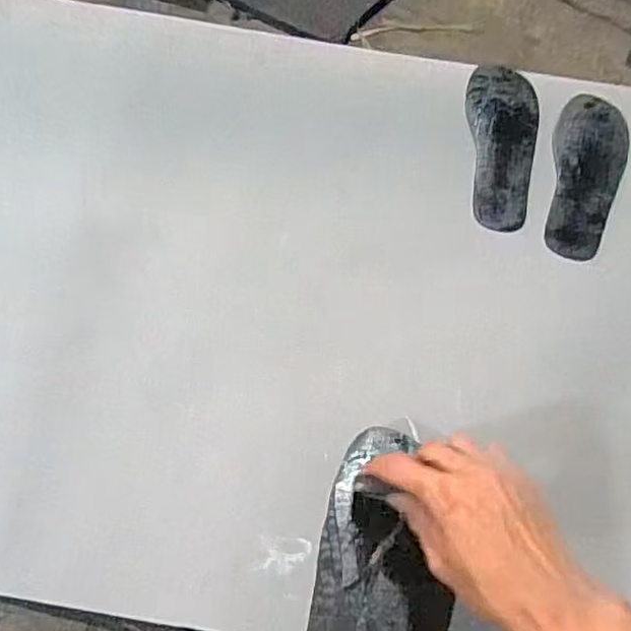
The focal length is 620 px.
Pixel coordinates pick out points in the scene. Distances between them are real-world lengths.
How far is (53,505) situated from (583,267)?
607 millimetres

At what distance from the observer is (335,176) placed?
0.746m

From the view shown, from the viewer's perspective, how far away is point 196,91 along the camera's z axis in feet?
2.474

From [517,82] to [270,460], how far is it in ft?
1.856

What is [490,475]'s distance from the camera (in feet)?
1.327

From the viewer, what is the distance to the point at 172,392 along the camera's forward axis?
0.605m

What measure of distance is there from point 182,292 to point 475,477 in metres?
0.379

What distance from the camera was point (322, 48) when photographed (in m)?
0.771

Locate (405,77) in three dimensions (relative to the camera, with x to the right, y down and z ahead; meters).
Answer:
(0.113, -0.298, 0.775)

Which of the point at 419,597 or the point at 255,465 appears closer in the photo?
the point at 419,597

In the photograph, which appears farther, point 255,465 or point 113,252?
point 113,252

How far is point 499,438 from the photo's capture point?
1.905 feet

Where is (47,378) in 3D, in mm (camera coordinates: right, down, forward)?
(-267, 63, 615)

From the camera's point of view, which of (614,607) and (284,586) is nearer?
(614,607)

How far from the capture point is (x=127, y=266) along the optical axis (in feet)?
2.211

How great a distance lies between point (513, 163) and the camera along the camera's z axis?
2.482ft

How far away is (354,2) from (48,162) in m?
0.491

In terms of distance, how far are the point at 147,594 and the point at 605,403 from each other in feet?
1.509

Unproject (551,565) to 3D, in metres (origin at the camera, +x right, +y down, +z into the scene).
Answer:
(0.140, 0.148, 0.367)

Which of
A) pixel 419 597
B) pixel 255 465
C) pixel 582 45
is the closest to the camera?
pixel 419 597

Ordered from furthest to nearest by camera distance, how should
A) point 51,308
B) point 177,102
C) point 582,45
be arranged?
point 582,45, point 177,102, point 51,308

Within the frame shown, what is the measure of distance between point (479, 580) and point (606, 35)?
2.766 ft

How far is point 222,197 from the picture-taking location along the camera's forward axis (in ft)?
2.357
